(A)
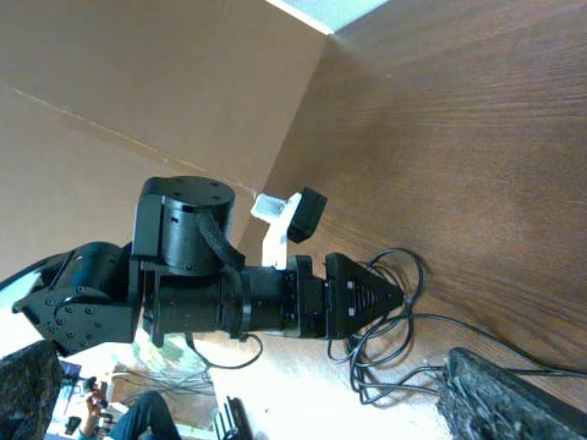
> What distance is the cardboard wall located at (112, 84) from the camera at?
80.3 cm or so.
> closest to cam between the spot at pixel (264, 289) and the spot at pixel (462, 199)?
The spot at pixel (264, 289).
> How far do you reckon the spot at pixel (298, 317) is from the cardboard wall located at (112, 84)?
Around 72.6 cm.
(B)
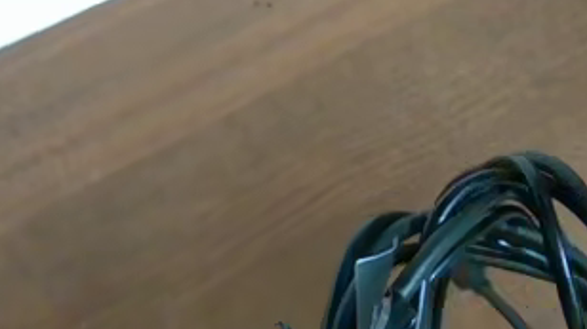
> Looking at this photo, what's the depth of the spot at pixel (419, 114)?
Close to 41.2 cm.
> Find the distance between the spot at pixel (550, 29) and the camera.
Roughly 43.7 cm from the viewpoint.
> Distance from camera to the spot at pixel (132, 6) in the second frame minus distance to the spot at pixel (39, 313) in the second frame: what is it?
It's 11.4 cm deeper.
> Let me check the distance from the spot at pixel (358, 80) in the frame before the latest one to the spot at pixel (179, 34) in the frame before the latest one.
The distance is about 40.3 cm.
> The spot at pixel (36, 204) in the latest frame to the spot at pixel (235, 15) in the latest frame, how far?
About 19.3 cm.
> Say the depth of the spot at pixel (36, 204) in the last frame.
Somewhere near 40.8 cm.
